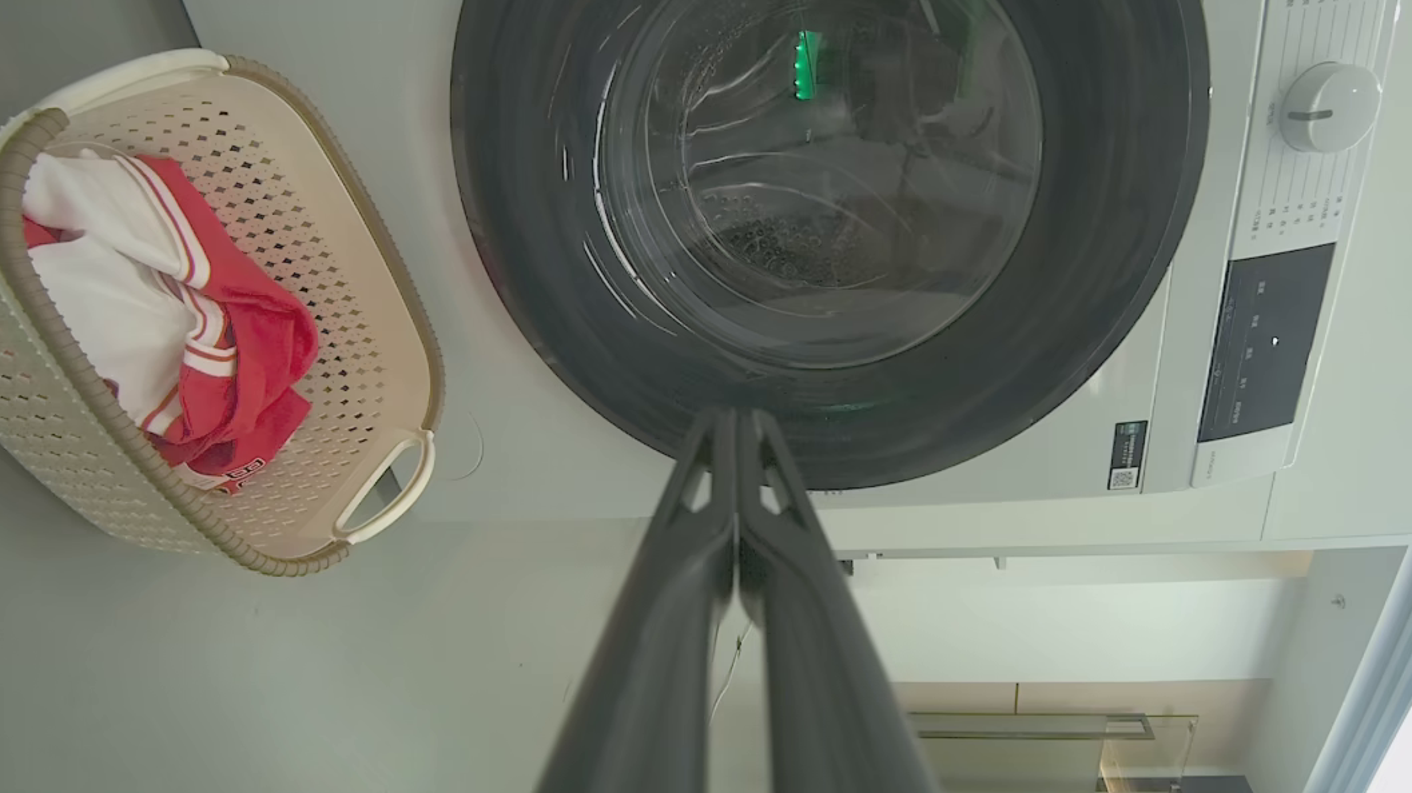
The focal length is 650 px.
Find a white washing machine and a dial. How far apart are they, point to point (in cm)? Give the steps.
White washing machine: at (890, 122), depth ~ 45.2 cm
Dial: at (1329, 106), depth ~ 40.9 cm
Offset across the image ~ 28.1 cm
Depth offset = 45.2 - 40.9 = 4.3 cm
Distance = sqrt(offset across the image**2 + depth offset**2) = sqrt(28.1**2 + 4.3**2) = 28.4 cm
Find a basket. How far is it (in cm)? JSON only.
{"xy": [207, 108], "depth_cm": 37.4}
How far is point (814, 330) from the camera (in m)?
0.505
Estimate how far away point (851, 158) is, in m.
0.467
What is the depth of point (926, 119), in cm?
44.5
